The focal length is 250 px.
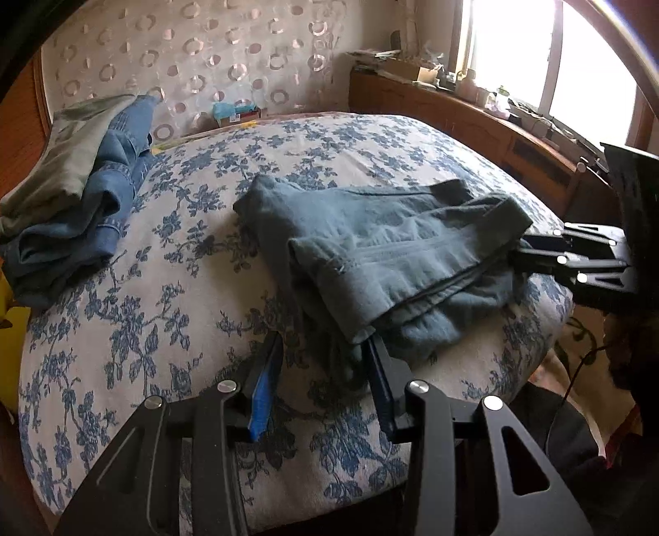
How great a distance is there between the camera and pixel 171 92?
1.206m

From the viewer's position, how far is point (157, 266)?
16.8 cm

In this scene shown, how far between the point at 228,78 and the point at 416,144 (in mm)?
1813

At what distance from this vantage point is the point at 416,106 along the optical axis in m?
1.348

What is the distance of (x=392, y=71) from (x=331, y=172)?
6.148 ft

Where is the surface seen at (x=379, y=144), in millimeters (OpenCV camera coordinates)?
(82, -192, 326)

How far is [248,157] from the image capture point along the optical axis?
0.933 ft

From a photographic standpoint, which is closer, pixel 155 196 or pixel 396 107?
pixel 155 196

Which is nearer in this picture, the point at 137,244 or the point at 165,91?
the point at 137,244

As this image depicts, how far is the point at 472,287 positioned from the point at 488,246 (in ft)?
0.100

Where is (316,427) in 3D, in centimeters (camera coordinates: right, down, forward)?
(-0.3, 7.2, 10.8)

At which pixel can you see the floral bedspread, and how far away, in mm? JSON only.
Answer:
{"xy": [164, 288], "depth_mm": 156}

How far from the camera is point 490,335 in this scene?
141 millimetres

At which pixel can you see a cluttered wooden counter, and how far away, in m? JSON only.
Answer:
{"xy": [473, 119], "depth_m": 1.051}

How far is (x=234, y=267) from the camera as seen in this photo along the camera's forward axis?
0.171 metres

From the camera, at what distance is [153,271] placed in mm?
165

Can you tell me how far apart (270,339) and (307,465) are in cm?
6.3

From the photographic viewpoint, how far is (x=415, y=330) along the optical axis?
11.5 centimetres

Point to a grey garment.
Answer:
[75,197]
